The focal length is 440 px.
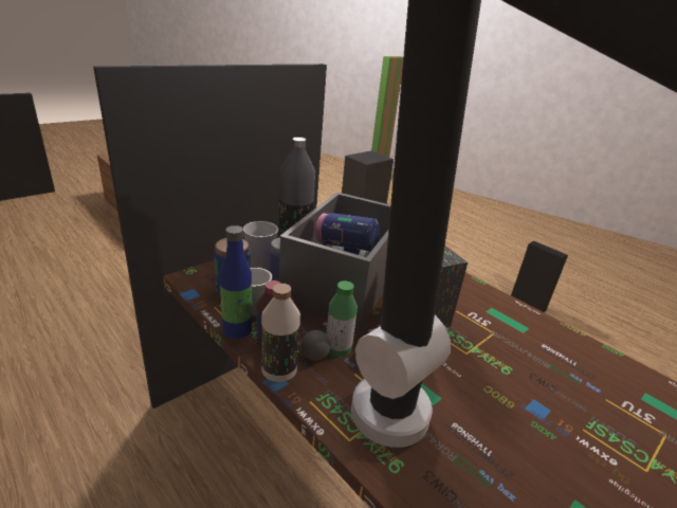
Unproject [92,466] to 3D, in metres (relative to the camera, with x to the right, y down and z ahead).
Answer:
(-0.731, 0.631, 1.298)

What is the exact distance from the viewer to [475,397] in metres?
0.805

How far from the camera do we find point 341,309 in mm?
813

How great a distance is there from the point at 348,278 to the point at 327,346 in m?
0.148

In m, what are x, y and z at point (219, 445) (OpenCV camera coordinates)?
(-0.381, 0.610, 1.399)

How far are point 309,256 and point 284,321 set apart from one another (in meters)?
0.212

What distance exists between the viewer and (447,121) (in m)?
0.496

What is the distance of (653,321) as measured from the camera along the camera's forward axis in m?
2.240

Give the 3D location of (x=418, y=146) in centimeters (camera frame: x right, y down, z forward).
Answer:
(9.2, -12.4, 51.0)

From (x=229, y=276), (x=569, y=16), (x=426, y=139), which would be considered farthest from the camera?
(x=229, y=276)

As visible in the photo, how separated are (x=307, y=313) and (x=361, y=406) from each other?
303 mm

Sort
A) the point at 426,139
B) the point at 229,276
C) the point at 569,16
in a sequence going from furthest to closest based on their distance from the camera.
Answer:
the point at 229,276, the point at 426,139, the point at 569,16

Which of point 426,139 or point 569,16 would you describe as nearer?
point 569,16

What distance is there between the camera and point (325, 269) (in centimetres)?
91.2

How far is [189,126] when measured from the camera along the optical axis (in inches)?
45.95

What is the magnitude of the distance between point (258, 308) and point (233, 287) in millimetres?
62

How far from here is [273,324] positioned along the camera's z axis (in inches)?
28.84

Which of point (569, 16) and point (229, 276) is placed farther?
point (229, 276)

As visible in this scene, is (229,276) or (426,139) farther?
(229,276)

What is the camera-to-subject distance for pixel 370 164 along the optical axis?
2811 mm

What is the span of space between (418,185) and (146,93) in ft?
2.722

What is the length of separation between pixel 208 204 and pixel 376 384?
0.852 m

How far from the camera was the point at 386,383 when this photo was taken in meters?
0.647
